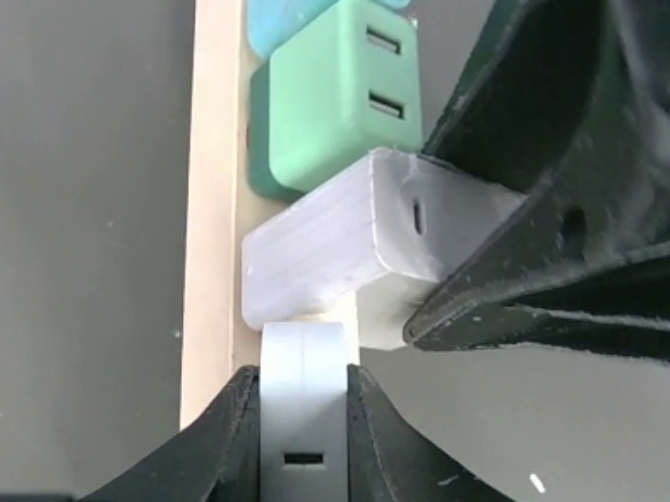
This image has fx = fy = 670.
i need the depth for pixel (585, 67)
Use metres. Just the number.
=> 0.134
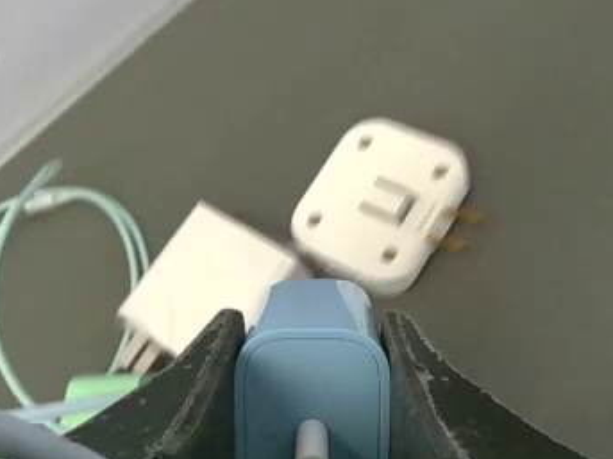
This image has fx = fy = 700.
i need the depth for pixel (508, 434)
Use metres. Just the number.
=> 0.081
